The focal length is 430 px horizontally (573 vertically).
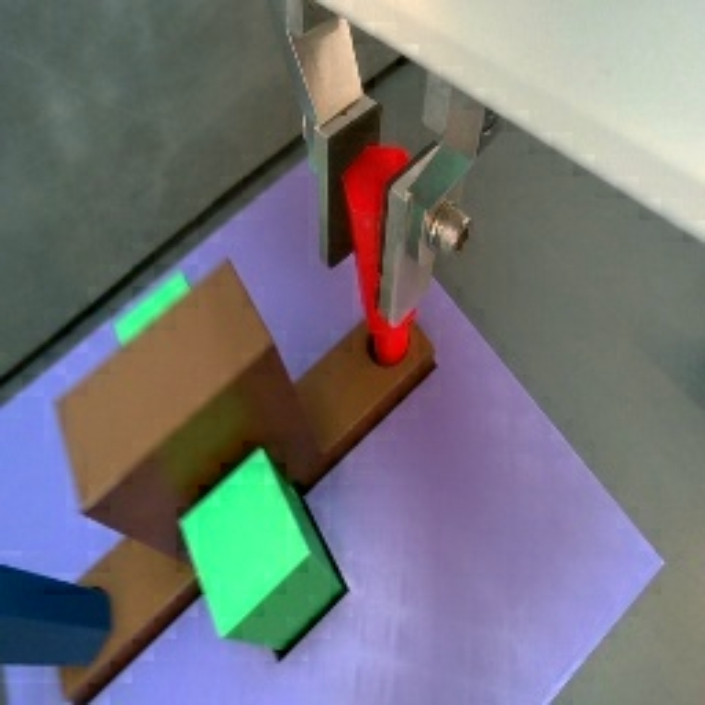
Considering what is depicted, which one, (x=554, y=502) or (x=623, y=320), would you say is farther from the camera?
(x=623, y=320)

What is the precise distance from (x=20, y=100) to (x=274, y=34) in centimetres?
17.5

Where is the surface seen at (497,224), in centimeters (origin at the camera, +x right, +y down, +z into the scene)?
(10.3, -6.6, 28.9)

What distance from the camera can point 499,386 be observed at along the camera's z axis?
0.622 ft

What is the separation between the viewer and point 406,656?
157mm

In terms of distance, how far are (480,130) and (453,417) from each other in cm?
11.1

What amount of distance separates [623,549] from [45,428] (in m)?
0.265

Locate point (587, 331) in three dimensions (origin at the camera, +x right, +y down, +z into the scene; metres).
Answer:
(0.143, -0.010, 0.250)

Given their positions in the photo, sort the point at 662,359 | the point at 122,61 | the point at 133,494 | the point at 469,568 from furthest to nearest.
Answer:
the point at 122,61 > the point at 662,359 > the point at 469,568 > the point at 133,494

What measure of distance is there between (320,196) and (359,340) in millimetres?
68

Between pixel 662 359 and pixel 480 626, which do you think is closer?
pixel 480 626

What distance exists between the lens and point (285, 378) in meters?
0.133

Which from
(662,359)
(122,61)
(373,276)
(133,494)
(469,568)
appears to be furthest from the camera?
(122,61)

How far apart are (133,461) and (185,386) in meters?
0.019

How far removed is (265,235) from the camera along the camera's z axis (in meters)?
0.244

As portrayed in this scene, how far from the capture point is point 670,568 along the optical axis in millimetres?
200

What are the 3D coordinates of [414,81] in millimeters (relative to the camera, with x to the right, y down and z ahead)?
(58, -171, 355)

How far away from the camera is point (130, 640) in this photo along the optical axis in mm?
164

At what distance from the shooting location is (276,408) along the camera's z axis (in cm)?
13.9

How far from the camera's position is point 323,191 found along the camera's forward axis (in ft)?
0.452

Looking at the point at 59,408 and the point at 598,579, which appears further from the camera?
the point at 598,579

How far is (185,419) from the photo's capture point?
0.378 ft

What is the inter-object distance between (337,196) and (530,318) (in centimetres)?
16.7
